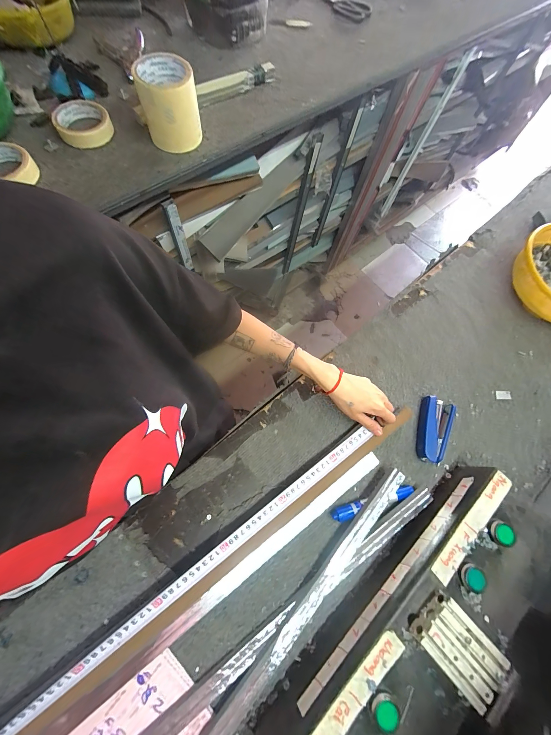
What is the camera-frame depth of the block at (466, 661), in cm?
29.7
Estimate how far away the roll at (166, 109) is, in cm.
46.9
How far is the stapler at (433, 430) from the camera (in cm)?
46.4
